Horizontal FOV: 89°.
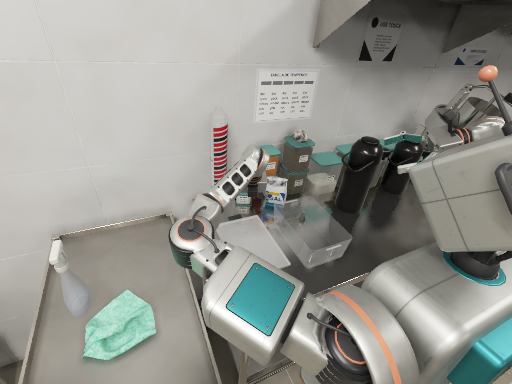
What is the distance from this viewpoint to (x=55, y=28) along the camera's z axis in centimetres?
77.1

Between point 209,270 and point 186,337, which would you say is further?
point 186,337

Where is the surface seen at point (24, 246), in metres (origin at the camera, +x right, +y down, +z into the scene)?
(-0.967, 0.228, 1.083)

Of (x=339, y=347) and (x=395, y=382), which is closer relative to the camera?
(x=395, y=382)

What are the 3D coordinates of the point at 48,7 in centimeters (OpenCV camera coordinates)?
(-59.3, -52.7, 74.1)

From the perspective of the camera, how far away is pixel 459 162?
1.335 feet

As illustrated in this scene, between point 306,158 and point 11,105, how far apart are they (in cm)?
114.0

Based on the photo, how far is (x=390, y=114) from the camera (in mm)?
1588

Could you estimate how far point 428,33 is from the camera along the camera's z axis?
1.371m

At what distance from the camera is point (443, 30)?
1403mm

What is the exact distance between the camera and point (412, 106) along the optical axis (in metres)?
1.633

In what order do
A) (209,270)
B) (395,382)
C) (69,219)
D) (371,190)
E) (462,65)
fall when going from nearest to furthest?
(395,382)
(209,270)
(69,219)
(371,190)
(462,65)

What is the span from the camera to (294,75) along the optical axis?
46.32 inches

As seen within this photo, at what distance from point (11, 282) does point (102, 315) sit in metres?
0.667

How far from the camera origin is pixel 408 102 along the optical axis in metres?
1.597

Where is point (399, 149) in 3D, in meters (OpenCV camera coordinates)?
(0.758, -0.225, 1.371)

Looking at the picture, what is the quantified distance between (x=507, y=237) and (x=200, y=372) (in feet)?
2.506

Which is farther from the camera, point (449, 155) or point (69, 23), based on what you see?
point (69, 23)

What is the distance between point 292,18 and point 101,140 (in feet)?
2.919

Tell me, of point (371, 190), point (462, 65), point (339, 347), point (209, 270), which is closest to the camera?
point (339, 347)

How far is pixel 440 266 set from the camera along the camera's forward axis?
0.499 meters

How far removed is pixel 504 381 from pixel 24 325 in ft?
8.693

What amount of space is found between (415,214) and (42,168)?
166.9 cm
